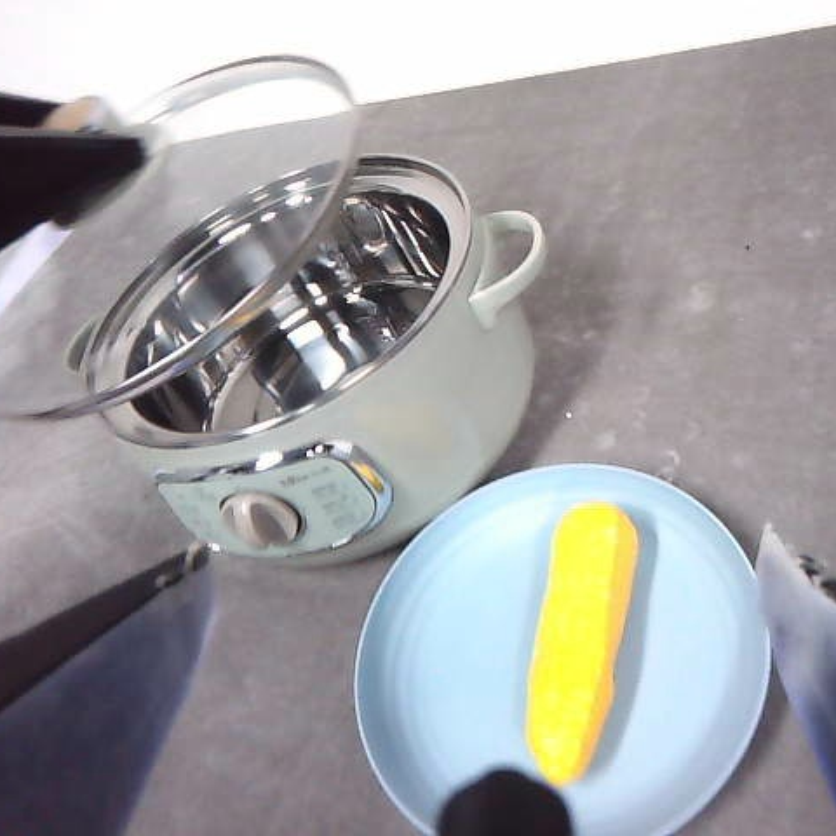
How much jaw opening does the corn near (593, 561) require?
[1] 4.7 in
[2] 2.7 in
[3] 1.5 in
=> 3
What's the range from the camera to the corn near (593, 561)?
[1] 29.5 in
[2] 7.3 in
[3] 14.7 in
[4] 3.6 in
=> 3
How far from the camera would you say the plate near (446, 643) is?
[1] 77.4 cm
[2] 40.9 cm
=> 2
